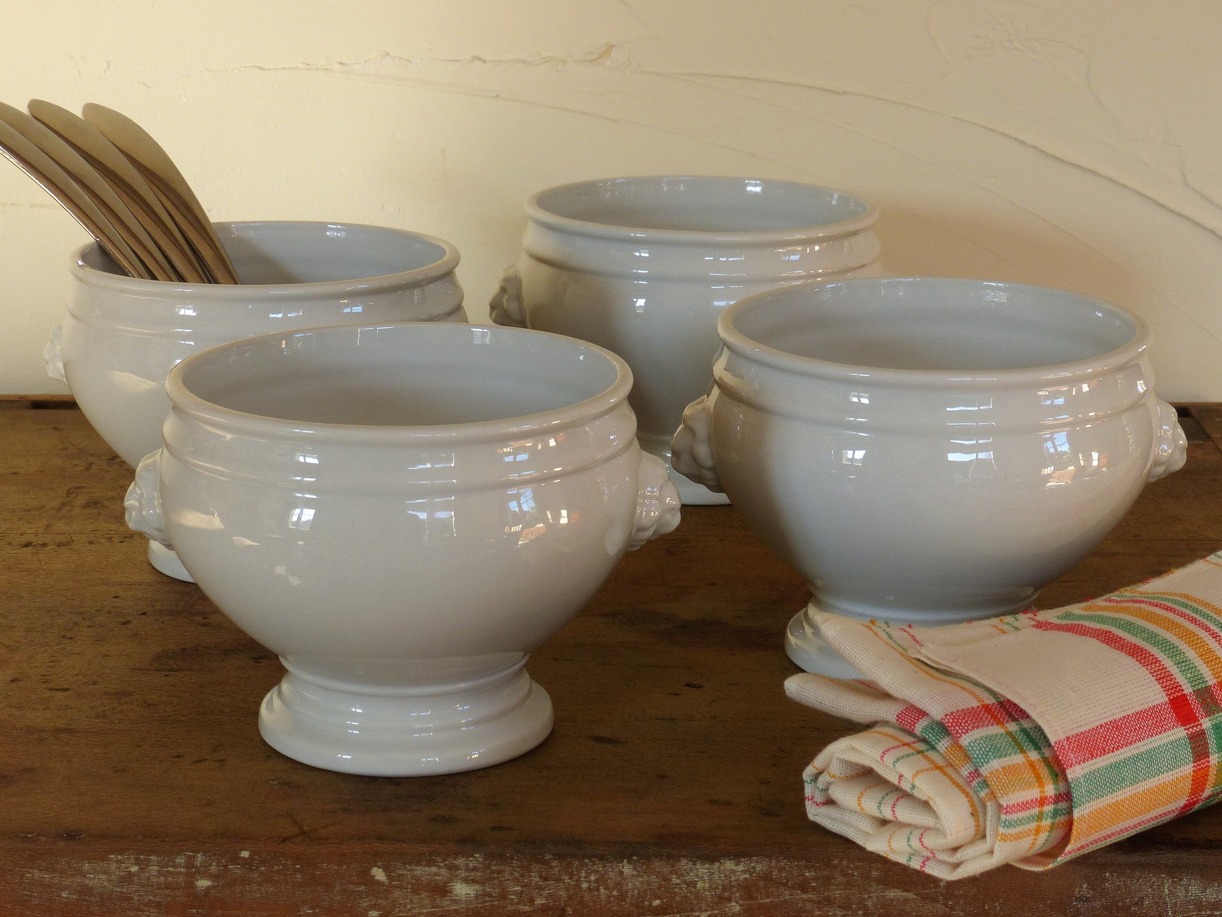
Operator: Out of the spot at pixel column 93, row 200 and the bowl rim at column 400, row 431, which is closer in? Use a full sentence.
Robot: Depth-wise, of the spot at pixel column 93, row 200 and the bowl rim at column 400, row 431, the nearer is the bowl rim at column 400, row 431.
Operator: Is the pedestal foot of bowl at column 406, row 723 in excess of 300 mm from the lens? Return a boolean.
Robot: true
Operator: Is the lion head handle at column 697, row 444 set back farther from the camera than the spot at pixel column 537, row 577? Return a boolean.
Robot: true
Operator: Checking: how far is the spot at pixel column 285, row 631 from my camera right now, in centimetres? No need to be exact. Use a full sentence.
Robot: The camera is separated from the spot at pixel column 285, row 631 by 57 cm.
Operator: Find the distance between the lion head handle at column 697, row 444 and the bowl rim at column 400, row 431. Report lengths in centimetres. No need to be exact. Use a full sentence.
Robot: The segment joining the lion head handle at column 697, row 444 and the bowl rim at column 400, row 431 has a length of 14 cm.
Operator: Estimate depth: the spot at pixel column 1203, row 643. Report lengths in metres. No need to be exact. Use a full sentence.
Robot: The spot at pixel column 1203, row 643 lies at roughly 0.57 m from the camera.
